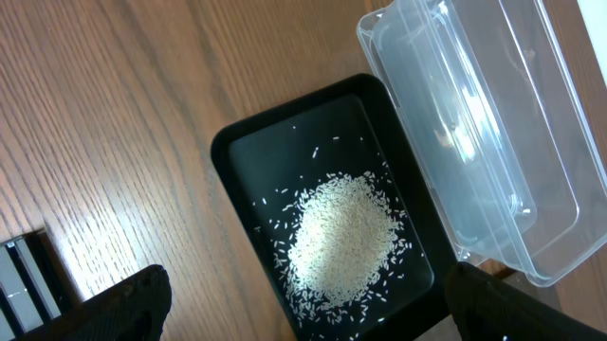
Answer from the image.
Operator: Say the depth of the point at (400, 134). [cm] Format: JSON
Robot: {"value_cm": 31.9}
Operator: Tell me how far it is between the point at (185, 188) and the point at (400, 134). [cm] Format: JSON
Robot: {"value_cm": 22.1}
Operator: Which is at less depth: the point at (92, 221) or the point at (429, 233)? Format: JSON
Robot: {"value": "point at (92, 221)"}
Operator: Tell me how far into the scene the point at (185, 188) sits, measured from the camera. [cm] Format: JSON
Robot: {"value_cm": 29.0}
